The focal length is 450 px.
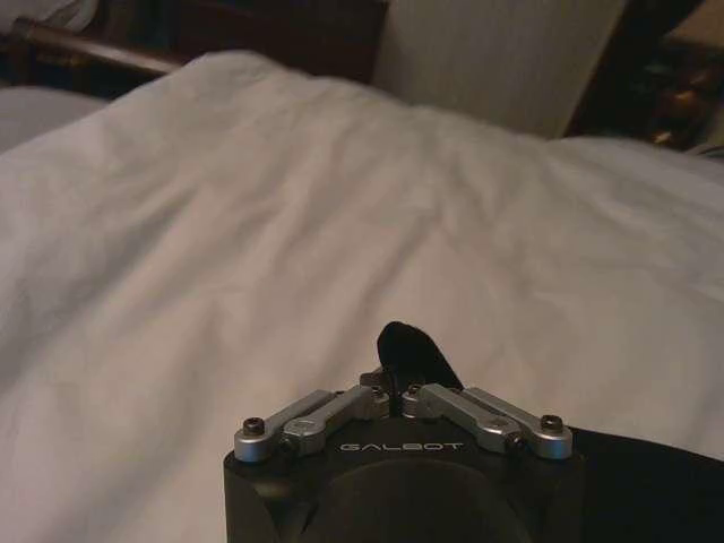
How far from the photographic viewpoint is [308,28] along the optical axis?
2.442 metres

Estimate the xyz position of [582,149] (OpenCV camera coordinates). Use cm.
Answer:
(63.4, -36.8, 129.0)

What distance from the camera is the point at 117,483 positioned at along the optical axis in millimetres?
202

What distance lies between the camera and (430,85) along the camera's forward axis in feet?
10.182

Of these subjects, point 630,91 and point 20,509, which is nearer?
point 20,509

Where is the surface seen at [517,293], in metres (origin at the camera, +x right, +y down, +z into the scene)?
(0.150, 0.017, 0.433)

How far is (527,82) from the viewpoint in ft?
10.275

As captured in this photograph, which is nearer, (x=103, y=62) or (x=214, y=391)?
(x=214, y=391)

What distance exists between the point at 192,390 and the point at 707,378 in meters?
0.424

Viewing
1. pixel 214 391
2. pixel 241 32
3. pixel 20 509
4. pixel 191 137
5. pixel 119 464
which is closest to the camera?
pixel 20 509

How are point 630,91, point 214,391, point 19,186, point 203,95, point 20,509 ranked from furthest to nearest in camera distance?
point 630,91 → point 203,95 → point 19,186 → point 214,391 → point 20,509

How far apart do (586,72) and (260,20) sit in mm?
2249

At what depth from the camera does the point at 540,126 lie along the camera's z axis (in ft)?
10.833

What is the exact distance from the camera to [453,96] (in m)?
3.155

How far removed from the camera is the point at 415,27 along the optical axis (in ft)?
9.544

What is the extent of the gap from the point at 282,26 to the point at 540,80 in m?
1.832

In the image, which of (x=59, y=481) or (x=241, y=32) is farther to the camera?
(x=241, y=32)

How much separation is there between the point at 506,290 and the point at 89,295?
1.143ft

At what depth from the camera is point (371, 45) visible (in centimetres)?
250.6

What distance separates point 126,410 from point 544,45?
3501 mm

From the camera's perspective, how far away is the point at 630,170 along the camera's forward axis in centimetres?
111.4

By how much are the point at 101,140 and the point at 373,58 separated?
7.759ft

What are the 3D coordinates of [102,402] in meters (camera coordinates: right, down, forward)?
(-0.140, 0.068, 0.238)
